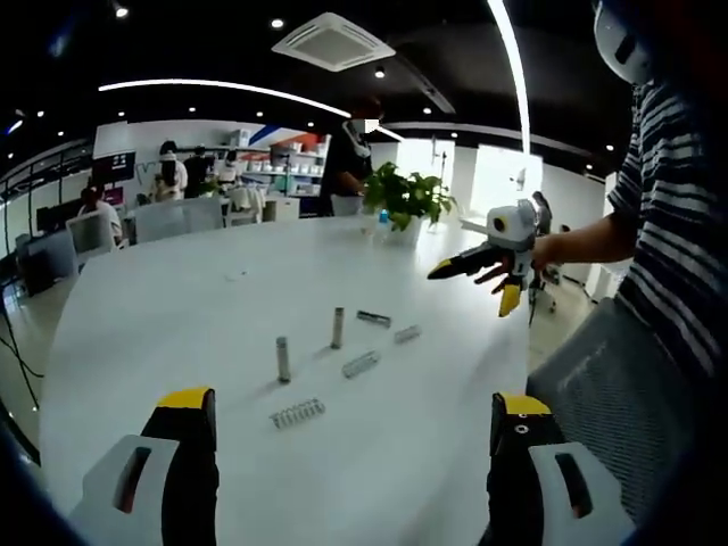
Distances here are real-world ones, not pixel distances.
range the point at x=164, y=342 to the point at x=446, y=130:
239.7 in.
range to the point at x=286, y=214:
121.1 in.
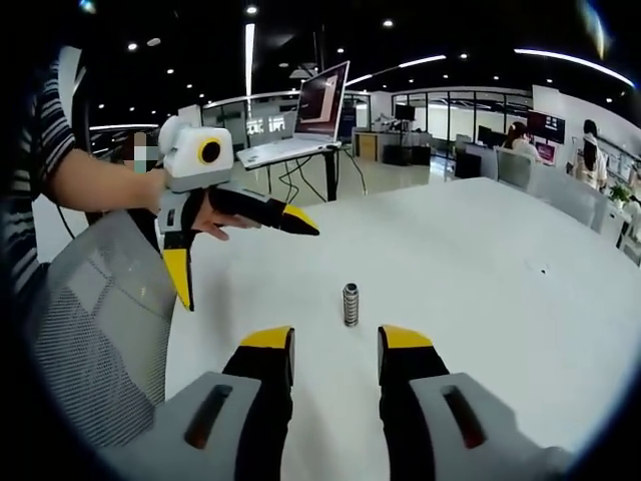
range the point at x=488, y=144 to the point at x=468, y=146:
22.0 in.
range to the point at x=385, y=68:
157.8 in.
